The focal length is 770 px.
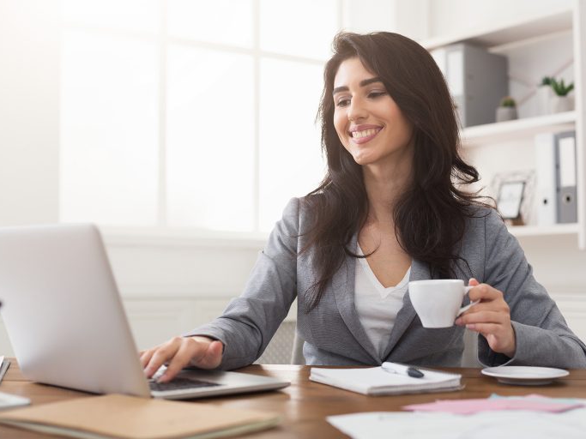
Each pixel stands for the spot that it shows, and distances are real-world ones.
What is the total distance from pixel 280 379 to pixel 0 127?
1.89 m

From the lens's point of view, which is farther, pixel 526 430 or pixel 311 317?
pixel 311 317

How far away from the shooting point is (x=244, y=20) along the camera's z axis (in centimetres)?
349

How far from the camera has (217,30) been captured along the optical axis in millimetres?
3429

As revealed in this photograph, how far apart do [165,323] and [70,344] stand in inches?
78.9

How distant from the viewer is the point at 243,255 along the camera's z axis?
3.27 meters

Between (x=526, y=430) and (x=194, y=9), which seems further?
(x=194, y=9)

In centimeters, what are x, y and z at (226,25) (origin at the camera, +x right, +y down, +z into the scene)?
(-30, -87, 345)

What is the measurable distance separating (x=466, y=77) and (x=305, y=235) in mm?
1651

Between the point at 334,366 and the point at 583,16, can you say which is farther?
the point at 583,16

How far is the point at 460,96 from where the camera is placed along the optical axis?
3142 mm

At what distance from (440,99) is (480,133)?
1.36 metres

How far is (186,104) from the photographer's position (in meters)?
3.32

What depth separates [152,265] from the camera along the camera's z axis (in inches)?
119

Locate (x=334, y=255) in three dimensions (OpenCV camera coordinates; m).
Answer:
(0.09, 0.08, 1.69)

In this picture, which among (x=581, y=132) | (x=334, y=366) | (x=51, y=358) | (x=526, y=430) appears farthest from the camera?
(x=581, y=132)

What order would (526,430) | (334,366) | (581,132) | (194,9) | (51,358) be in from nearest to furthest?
(526,430) < (51,358) < (334,366) < (581,132) < (194,9)

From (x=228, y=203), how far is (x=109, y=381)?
2476 millimetres

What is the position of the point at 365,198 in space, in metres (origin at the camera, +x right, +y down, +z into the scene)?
(0.17, -0.05, 1.84)

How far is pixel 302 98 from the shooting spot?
3.70m

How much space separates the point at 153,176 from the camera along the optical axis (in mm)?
3224

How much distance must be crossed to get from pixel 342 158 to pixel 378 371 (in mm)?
812

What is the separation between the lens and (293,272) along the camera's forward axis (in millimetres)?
1740
